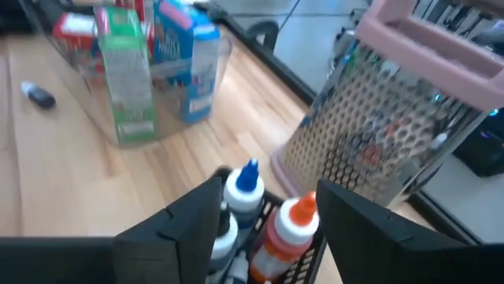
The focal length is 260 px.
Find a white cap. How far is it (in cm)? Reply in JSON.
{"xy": [294, 233], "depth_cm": 16.3}
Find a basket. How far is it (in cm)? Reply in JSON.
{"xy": [310, 259], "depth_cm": 20.6}
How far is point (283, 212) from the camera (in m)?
0.168
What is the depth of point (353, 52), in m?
0.208
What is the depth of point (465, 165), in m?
1.895
